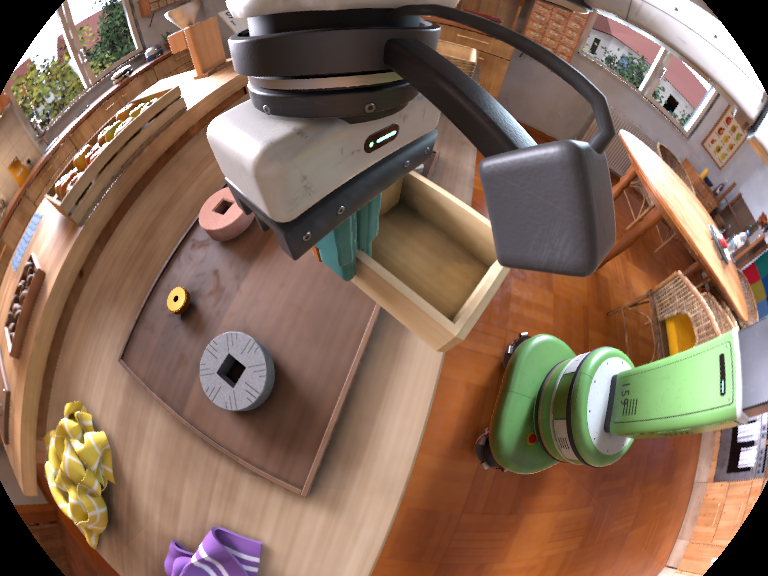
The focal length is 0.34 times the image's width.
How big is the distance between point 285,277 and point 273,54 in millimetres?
252

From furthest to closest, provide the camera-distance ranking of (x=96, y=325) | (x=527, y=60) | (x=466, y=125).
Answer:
(x=527, y=60)
(x=96, y=325)
(x=466, y=125)

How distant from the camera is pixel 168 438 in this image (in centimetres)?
18.8

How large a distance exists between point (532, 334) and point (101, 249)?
1.59 metres

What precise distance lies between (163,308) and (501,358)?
1189 millimetres

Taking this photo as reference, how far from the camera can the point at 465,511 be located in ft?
2.50

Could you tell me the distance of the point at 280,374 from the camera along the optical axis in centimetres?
23.1

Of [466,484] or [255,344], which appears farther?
[466,484]

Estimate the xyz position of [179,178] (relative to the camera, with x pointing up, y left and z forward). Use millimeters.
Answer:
(208, 388, 352)

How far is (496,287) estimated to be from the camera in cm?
17.2

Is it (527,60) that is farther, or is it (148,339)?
(527,60)

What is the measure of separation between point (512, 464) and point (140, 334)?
39.53 inches

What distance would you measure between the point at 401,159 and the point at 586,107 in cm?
286.5

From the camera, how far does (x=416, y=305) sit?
16.0cm

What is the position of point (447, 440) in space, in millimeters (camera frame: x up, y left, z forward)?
(-618, -258, 904)

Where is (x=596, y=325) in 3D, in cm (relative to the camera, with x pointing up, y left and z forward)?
(-22.2, -125.7, 116.0)

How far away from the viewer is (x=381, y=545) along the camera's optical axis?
168mm

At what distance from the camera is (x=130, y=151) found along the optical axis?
11.33 inches

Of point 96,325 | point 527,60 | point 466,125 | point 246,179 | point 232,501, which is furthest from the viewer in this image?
point 527,60

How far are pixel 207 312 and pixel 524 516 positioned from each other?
1.42 m

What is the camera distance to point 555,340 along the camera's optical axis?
84.0 centimetres

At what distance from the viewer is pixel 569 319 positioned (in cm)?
116.5
